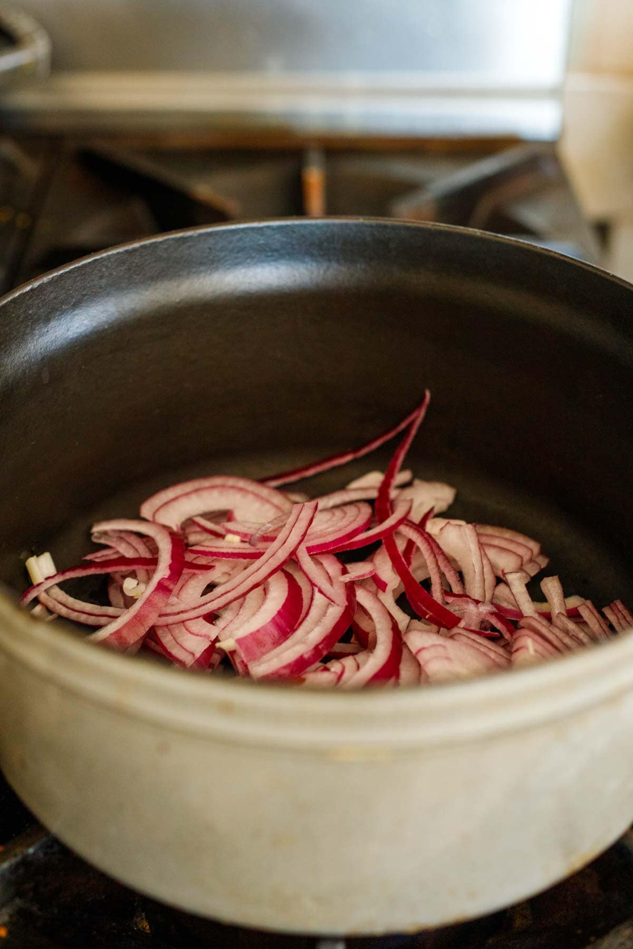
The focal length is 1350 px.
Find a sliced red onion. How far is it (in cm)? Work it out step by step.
Position in the image: (250, 571)
Edge pixels: (161, 625), (315, 512)
Size in the image = sqrt((315 - 161)**2 + (625 - 512)**2) = 191 px
True size ~ 6.5 cm
Depth = focal length * true size / size in the image = 1350 * 6.5 / 191 = 45.9 cm
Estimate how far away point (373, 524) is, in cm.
50.2
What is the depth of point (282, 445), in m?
0.541
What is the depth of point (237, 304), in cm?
51.2
